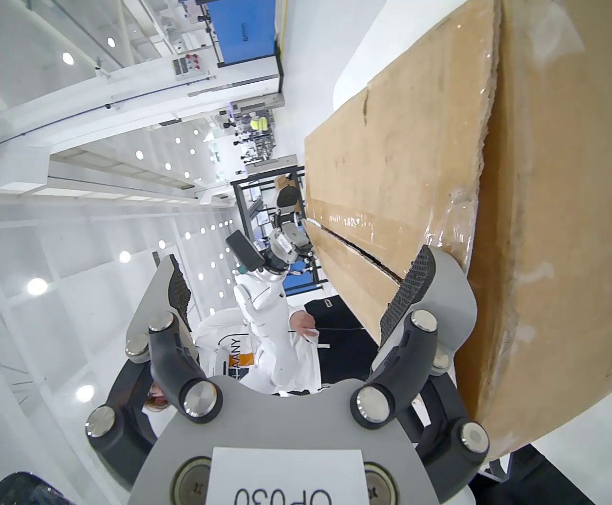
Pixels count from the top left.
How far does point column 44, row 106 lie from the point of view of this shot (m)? 3.076
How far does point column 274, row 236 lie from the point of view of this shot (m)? 0.435
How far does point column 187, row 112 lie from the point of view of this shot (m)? 4.042
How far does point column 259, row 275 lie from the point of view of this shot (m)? 0.471
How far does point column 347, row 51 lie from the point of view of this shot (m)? 1.683
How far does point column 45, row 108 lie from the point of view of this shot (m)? 3.087
